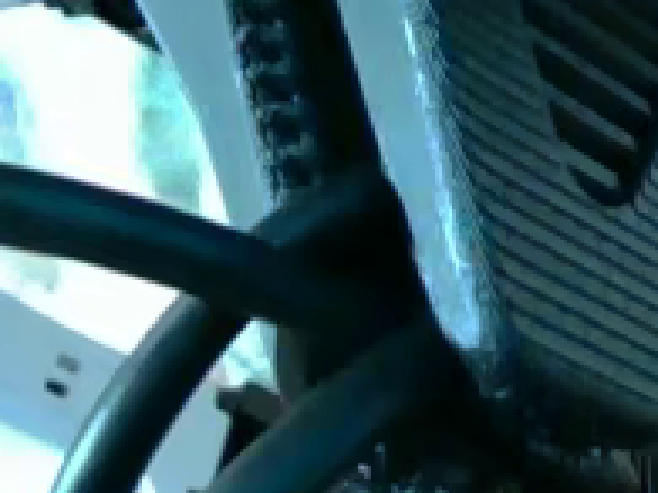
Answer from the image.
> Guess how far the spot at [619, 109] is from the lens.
74 mm or so.
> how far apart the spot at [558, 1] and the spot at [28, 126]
~1002 mm
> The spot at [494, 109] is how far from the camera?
It's 66 mm away.
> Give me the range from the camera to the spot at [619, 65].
Looks like 77 mm.
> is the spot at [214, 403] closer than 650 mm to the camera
yes
